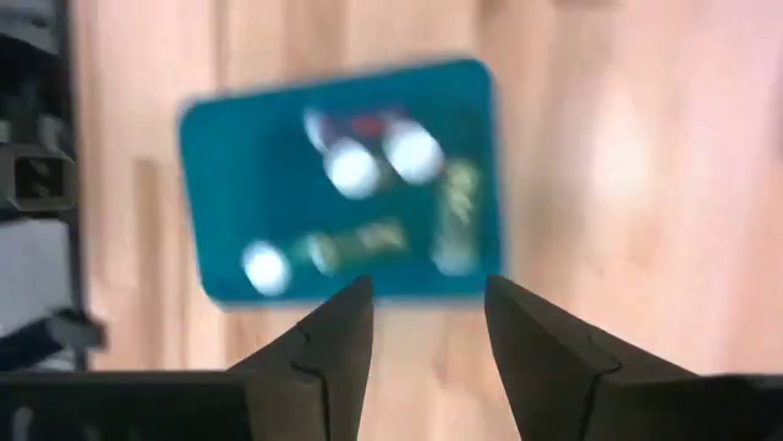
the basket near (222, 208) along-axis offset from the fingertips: 18.3 cm
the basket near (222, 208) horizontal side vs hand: left
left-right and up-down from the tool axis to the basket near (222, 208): 13.8 cm left / 3.8 cm down
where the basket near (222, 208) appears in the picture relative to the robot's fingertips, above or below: above
